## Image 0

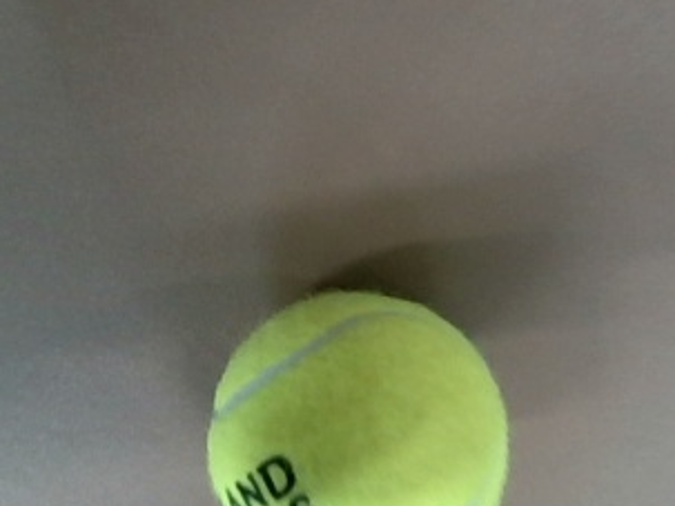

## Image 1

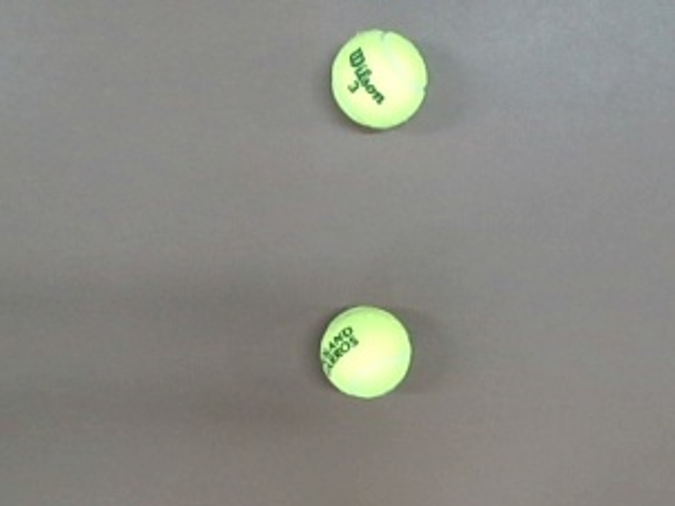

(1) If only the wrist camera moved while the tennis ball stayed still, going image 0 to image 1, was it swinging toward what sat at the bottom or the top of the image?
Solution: the bottom
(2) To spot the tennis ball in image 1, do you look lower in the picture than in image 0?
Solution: no
